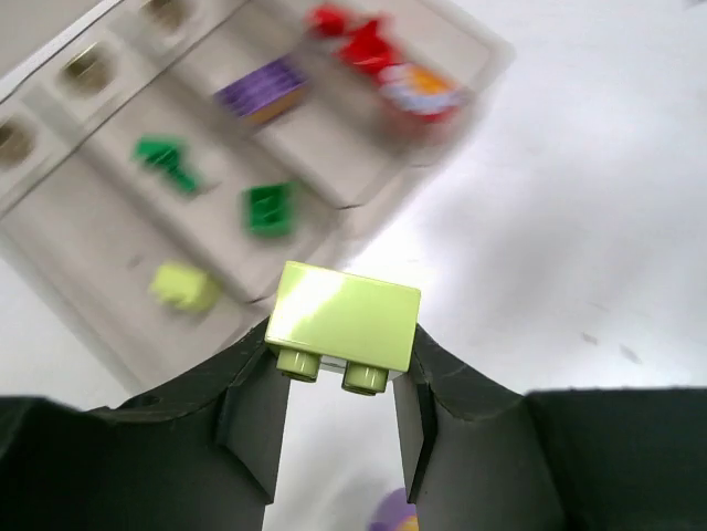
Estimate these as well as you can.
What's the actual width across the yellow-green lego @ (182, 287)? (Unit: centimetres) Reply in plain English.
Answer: About 4.2 cm.
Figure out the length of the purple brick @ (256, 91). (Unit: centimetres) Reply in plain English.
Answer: It's 6.1 cm long.
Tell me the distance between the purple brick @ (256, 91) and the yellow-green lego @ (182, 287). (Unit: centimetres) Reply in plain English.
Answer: My estimate is 15.8 cm.
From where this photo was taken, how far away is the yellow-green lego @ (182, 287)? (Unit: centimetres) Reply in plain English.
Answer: Roughly 28.2 cm from the viewpoint.
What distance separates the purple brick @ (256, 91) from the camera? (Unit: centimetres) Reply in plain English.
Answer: 32.6 cm or so.
